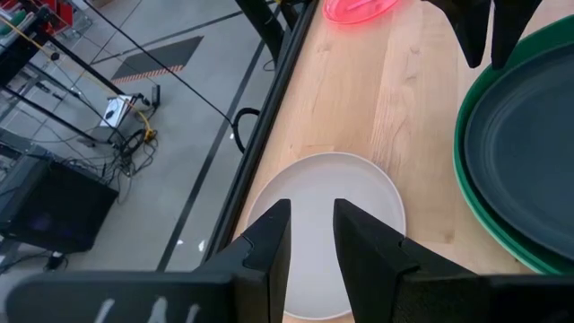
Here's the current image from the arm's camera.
<question>Measured against the dark plate at (518, 137), does the white plate at (329, 176) sit left or right in the frame?
A) right
B) left</question>
<answer>B</answer>
<question>Destination is the dark plate at (518, 137). Moving the white plate at (329, 176) there: closer to the camera or farther from the camera?
A) farther
B) closer</question>
<answer>B</answer>
<question>Which way, left or right, should the top green plate at (554, 36) be dragged across the image to reach the white plate at (329, 176)?
A) right
B) left</question>
<answer>B</answer>
<question>Would the fingertips move past the top green plate at (554, 36) with the gripper advancing 100 millimetres?
A) Yes
B) No</question>
<answer>B</answer>
<question>Should the gripper move down or up in the image to line up with the top green plate at (554, 36)?
A) down
B) up</question>
<answer>B</answer>
<question>As the frame is displayed, does the top green plate at (554, 36) sit down or up from the white plate at (329, 176)?
A) up
B) down</question>
<answer>A</answer>
<question>In the image, does the top green plate at (554, 36) appear up or down from the dark plate at (518, 137)?
A) up
B) down</question>
<answer>A</answer>
